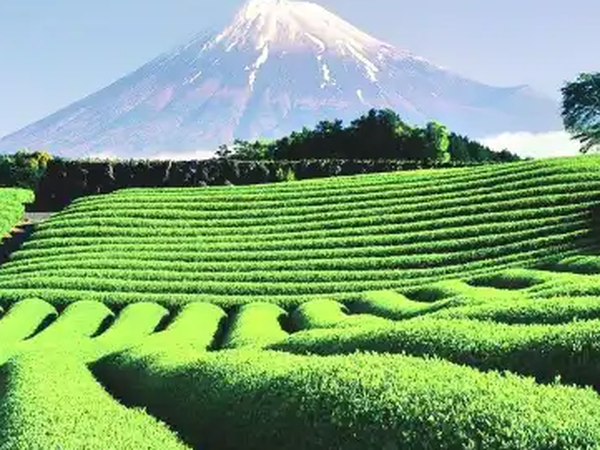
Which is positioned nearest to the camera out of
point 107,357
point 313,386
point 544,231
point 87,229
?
point 313,386

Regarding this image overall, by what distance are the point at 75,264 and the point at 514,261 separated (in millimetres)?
24473

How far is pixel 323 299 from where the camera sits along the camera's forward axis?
36.9 m

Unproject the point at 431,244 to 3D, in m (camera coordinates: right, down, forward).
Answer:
(7.19, 1.20, 45.01)

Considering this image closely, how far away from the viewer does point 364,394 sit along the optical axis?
32.0 ft

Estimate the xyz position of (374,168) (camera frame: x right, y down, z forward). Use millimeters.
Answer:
(6612, -5079, 73384)

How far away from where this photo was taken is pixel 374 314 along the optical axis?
30.5 meters

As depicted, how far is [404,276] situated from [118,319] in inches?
597

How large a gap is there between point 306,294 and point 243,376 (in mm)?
25811

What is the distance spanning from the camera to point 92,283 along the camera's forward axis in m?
41.1

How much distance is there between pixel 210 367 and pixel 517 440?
8.46 metres

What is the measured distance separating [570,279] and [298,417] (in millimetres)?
19116

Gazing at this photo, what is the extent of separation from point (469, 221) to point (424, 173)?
14266 mm

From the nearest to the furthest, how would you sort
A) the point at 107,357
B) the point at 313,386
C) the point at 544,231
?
the point at 313,386 → the point at 107,357 → the point at 544,231

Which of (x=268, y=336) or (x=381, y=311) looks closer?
(x=268, y=336)

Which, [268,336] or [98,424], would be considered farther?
[268,336]

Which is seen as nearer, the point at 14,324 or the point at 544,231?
the point at 14,324

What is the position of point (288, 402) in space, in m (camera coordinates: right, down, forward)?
(-0.16, 2.43, 10.50)

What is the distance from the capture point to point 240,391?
12135mm

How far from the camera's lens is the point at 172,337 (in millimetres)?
26511

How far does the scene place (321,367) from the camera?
1184cm

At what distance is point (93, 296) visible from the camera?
3923cm

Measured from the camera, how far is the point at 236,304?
1481 inches
